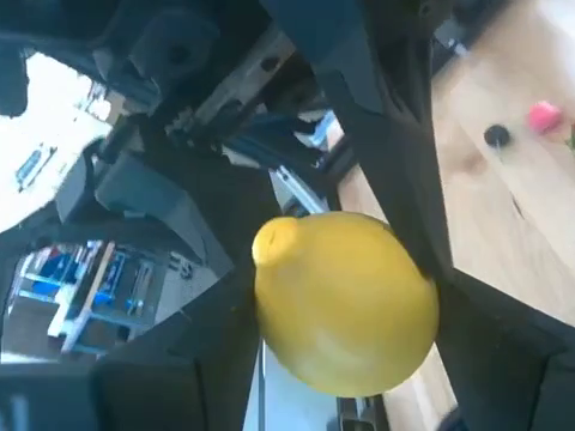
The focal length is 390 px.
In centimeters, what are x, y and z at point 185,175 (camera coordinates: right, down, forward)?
(-3.5, -1.4, 13.7)

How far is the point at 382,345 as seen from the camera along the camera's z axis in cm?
8.1

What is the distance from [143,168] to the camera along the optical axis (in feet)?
0.424

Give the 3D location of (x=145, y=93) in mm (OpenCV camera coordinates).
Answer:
(-47, -40, 132)

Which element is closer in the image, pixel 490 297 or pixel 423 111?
pixel 490 297

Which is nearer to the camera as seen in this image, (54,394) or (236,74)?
(54,394)

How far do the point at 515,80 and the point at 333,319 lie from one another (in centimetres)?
44.8

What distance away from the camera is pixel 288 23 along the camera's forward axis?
9.1cm

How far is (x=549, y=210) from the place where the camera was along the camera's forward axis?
12.86 inches

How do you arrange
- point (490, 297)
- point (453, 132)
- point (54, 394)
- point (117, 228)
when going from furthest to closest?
point (453, 132) > point (117, 228) > point (490, 297) > point (54, 394)

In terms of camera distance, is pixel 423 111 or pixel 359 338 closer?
pixel 359 338

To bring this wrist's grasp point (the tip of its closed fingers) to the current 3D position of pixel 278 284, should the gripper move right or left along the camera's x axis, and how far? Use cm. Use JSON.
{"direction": "left", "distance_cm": 2.0}

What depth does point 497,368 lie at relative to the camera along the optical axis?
67mm

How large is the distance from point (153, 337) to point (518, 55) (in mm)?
503

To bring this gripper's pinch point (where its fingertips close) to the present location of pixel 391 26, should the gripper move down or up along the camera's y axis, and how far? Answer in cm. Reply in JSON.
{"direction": "up", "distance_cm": 7.2}

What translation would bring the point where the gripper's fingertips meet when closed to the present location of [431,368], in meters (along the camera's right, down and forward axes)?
(0.125, 0.133, 0.264)

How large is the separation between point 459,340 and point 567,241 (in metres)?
0.296

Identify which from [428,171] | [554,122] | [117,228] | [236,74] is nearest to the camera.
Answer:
[428,171]

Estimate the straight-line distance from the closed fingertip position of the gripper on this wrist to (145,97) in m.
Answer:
0.091

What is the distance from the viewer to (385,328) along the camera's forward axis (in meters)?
0.082

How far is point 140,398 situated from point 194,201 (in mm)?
90

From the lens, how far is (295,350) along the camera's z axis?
8.5cm

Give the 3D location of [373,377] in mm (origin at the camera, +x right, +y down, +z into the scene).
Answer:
(19, 35, 83)

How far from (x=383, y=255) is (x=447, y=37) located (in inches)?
22.11

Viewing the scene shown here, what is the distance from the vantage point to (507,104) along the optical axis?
0.413 meters

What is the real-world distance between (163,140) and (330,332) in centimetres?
9.7

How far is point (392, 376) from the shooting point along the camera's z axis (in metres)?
0.084
